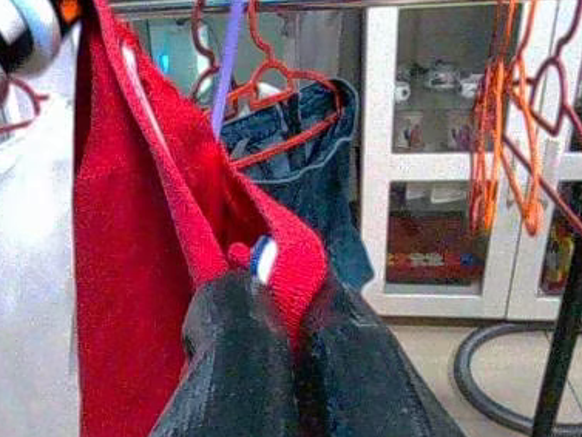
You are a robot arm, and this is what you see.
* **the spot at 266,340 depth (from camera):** 3 inches
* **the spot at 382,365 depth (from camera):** 3 inches
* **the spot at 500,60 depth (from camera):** 25 inches
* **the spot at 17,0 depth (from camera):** 10 inches
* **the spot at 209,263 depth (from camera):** 5 inches
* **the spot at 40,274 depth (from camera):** 28 inches
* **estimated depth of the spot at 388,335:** 3 inches
